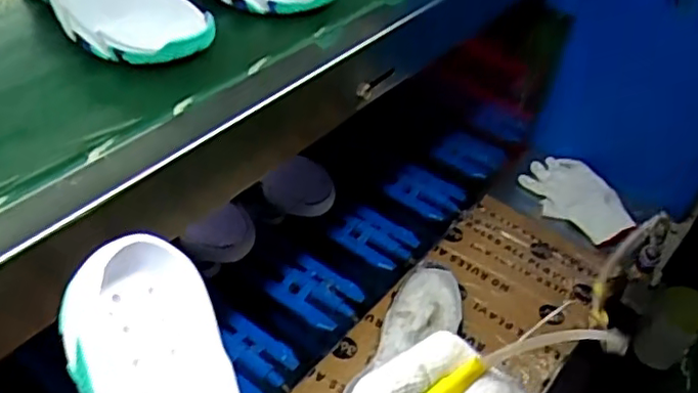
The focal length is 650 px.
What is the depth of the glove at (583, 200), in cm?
103.1
